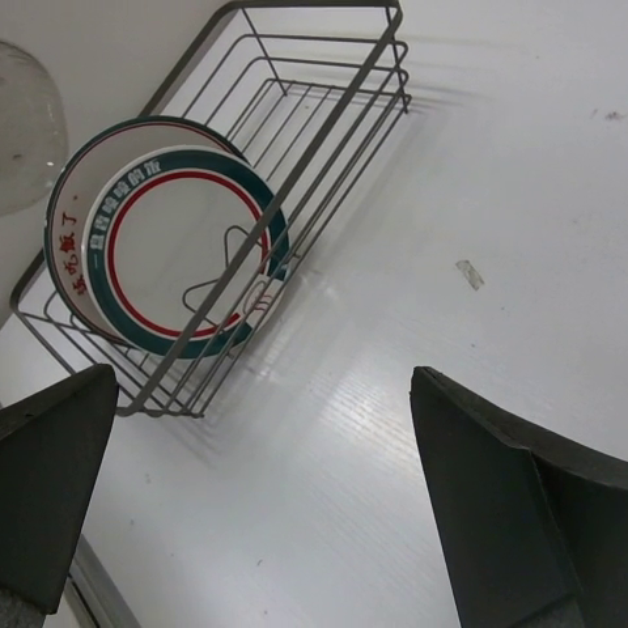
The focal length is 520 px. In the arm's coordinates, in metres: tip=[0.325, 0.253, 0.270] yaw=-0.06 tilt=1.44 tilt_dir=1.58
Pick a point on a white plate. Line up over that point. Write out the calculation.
White plate: pixel (140, 136)
Where the gripper would land: (462, 514)
Error right in the image ≈ -0.158 m
Error up in the image ≈ 0.265 m
Image right, in the arm's axes = (cos(yaw), sin(yaw)) = (cos(-0.06), sin(-0.06)) = (0.998, -0.060)
Image up, in the arm's axes = (-sin(yaw), cos(yaw)) = (0.060, 0.998)
Move = error right * image right + error up * image up = -0.158 * (0.998, -0.060) + 0.265 * (0.060, 0.998) = (-0.142, 0.274) m
Goal = tip + move = (0.325, 0.253) + (-0.142, 0.274) = (0.183, 0.527) m
Distance to move = sqrt((-0.142)^2 + 0.274^2) = 0.309 m
Lined up to begin with (within 0.02 m)? 0.309 >= 0.02, so no
